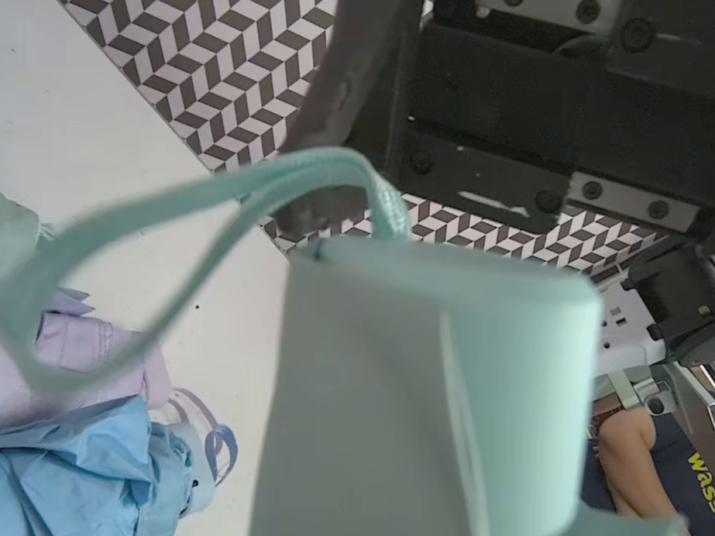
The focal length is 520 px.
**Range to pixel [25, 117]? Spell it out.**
Thirty-nine centimetres.

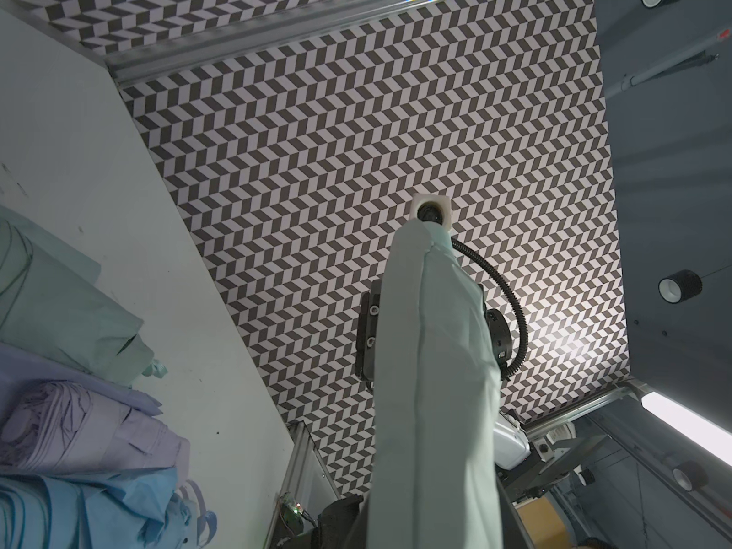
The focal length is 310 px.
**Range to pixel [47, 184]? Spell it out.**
Thirty-nine centimetres.

